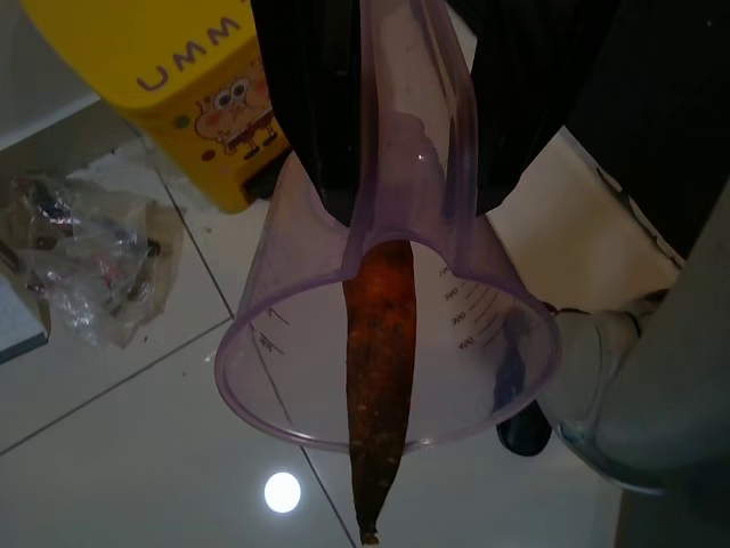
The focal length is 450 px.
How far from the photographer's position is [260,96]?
490 mm

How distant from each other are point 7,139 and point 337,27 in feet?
2.345

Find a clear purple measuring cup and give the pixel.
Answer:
(285, 378)

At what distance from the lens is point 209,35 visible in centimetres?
41.3

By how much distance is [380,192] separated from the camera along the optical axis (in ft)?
0.282

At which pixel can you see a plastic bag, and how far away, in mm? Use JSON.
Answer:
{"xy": [86, 257], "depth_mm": 565}

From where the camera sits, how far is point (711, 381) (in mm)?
223

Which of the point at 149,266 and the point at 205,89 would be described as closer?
the point at 205,89

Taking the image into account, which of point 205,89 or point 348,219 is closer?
point 348,219

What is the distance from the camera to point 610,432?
29.0 cm

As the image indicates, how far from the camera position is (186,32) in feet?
1.351

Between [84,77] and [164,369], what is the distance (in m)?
0.366

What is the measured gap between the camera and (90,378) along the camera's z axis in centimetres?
60.2

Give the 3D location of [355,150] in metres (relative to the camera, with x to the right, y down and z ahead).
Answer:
(-0.002, -0.023, 0.078)

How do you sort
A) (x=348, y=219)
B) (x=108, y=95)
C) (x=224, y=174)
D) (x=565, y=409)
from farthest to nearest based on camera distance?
1. (x=224, y=174)
2. (x=108, y=95)
3. (x=565, y=409)
4. (x=348, y=219)

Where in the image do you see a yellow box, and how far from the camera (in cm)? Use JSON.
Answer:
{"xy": [195, 91], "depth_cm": 42.1}

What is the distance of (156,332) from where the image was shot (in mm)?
619

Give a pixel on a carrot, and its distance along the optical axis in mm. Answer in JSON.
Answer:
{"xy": [380, 378], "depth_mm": 107}

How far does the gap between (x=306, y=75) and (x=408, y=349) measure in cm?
6.6

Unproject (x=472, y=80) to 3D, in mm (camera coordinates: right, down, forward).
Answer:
(19, -36, 81)

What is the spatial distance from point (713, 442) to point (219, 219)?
23.84 inches
